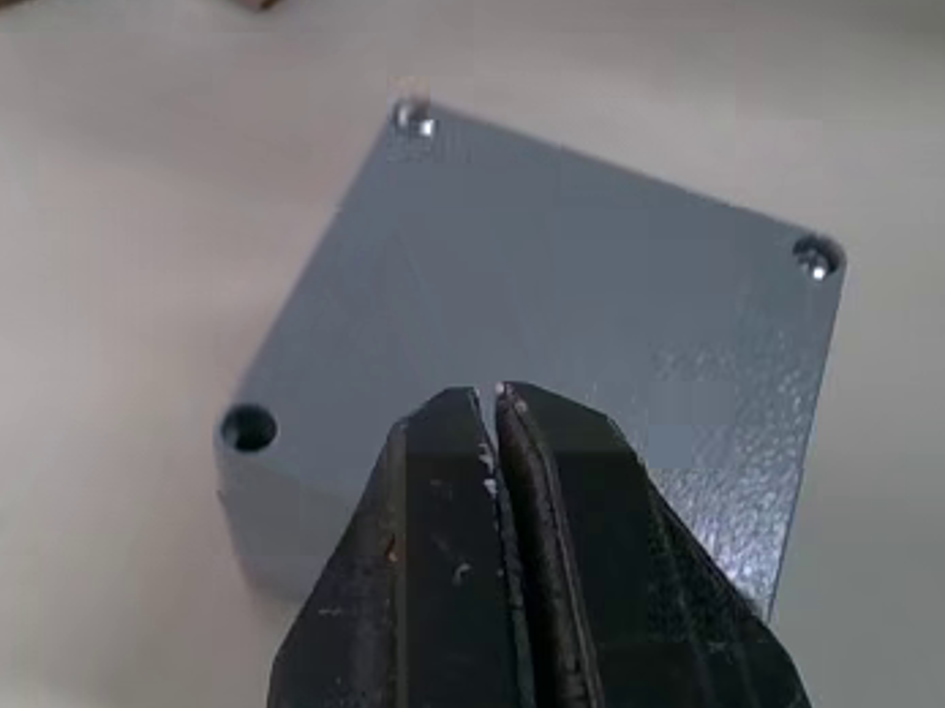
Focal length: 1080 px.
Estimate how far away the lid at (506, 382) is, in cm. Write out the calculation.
Actual span ≈ 7.8 cm
Edge pixels: (269, 328), (806, 450)
Apparent span = √((806 − 269)² + (450 − 328)²) = 551 px
Distance from the camera = focal length × actual span / apparent span = 1080 × 7.8 / 551 = 15.3 cm
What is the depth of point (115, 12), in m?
0.266
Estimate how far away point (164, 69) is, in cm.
25.7
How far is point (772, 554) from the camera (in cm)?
14.2
